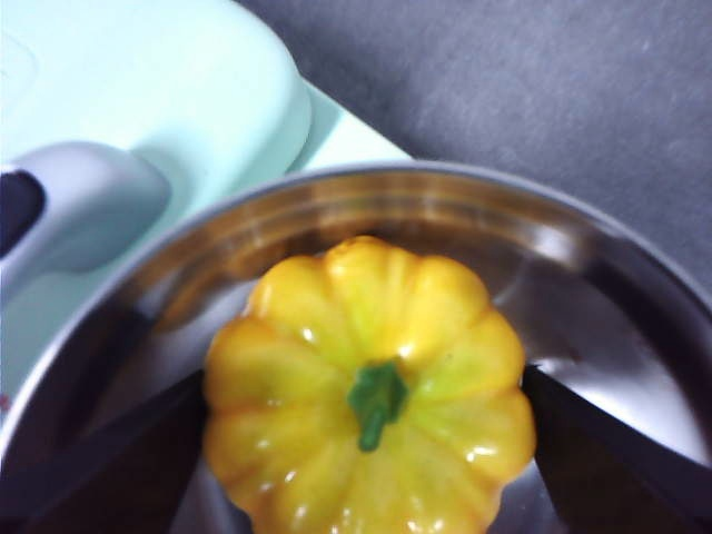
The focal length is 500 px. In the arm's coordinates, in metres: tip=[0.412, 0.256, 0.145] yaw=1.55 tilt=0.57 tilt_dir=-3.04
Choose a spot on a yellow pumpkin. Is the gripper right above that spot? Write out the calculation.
Yellow pumpkin: at (367, 323)
Going straight down, the gripper lands at: (368, 385)
Gap right in the image ≈ 0.001 m
Gap up in the image ≈ 0.014 m
Image right, in the arm's axes = (cos(yaw), sin(yaw)) = (cos(1.55), sin(1.55)) = (0.021, 1.000)
Image up, in the arm's axes = (-sin(yaw), cos(yaw)) = (-1.000, 0.021)
Move = gap right × image right + gap up × image up = 0.001 × (0.021, 1.000) + 0.014 × (-1.000, 0.021) = (-0.014, 0.001) m
Target = tip + move = (0.412, 0.256) + (-0.014, 0.001) = (0.398, 0.257) m
Distance to move = √((-0.014)² + 0.001²) = 0.014 m
Lined up (within 0.02 m)? 0.014 < 0.02, so yes
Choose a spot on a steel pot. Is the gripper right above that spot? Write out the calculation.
Steel pot: at (445, 213)
Going straight down, the gripper lands at: (368, 385)
Gap right in the image ≈ 0.018 m
Gap up in the image ≈ 0.039 m
Image right, in the arm's axes = (cos(yaw), sin(yaw)) = (cos(1.55), sin(1.55)) = (0.021, 1.000)
Image up, in the arm's axes = (-sin(yaw), cos(yaw)) = (-1.000, 0.021)
Move = gap right × image right + gap up × image up = 0.018 × (0.021, 1.000) + 0.039 × (-1.000, 0.021) = (-0.039, 0.019) m
Target = tip + move = (0.412, 0.256) + (-0.039, 0.019) = (0.373, 0.275) m
Distance to move = √((-0.039)² + 0.019²) = 0.043 m
Lined up (within 0.02 m)? 0.043 ≥ 0.02, so no
